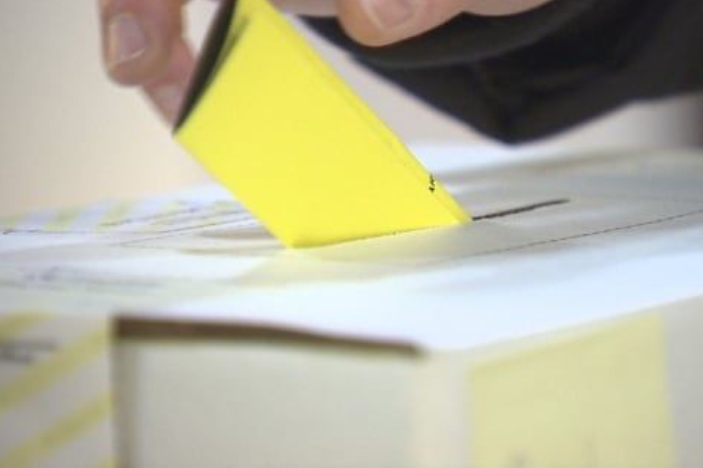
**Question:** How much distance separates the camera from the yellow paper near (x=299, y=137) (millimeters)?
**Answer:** 534 millimeters

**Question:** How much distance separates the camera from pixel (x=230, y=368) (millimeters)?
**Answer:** 452 millimeters

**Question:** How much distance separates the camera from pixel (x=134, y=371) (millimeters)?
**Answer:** 462 millimeters

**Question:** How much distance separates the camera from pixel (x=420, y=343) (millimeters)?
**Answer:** 440 millimeters

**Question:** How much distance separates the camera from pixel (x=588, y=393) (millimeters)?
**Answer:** 465 millimeters

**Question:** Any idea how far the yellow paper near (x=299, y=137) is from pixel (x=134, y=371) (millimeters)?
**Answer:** 95 millimeters

